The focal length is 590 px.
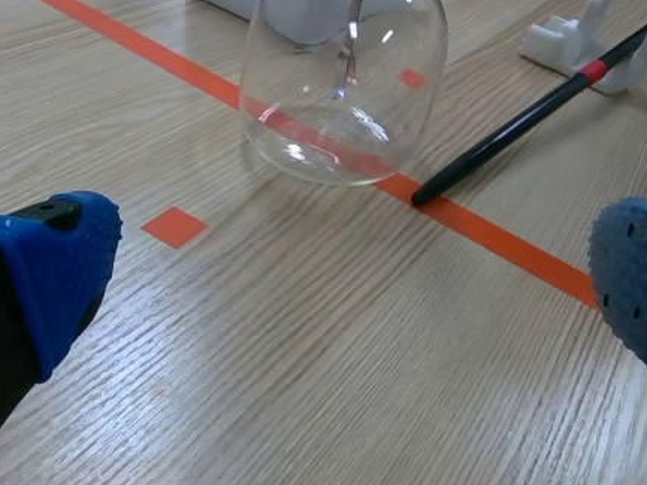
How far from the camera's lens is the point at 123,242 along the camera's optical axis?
231 mm

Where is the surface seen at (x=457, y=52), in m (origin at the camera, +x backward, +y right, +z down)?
(-0.432, 0.099, -0.140)

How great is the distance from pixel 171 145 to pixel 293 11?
90 millimetres

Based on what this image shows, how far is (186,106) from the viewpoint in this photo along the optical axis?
312mm

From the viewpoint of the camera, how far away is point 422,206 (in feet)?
0.934

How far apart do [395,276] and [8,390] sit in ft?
0.583

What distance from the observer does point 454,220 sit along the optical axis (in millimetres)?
281

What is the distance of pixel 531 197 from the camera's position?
307 mm

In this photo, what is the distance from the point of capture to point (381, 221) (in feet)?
0.889

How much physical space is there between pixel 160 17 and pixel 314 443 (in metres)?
0.318

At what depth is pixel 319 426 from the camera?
189 mm

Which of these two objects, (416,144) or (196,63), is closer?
(416,144)

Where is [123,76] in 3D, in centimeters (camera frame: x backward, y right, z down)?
(-32.3, -11.3, -9.4)

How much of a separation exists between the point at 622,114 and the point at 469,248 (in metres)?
0.214

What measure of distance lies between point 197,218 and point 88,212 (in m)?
0.151

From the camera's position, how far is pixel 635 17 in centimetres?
57.3

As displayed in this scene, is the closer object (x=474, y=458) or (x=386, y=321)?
(x=474, y=458)

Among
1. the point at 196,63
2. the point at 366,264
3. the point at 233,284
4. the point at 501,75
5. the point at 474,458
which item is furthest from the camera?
the point at 501,75

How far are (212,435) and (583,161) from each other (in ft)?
0.887

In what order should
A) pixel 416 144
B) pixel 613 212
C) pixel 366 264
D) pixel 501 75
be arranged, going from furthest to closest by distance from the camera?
pixel 501 75 > pixel 416 144 > pixel 366 264 > pixel 613 212

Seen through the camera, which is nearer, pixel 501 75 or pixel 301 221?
pixel 301 221

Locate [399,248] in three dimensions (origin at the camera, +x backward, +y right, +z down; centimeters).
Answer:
(-25.9, 3.3, 0.2)

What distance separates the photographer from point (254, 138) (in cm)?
27.3
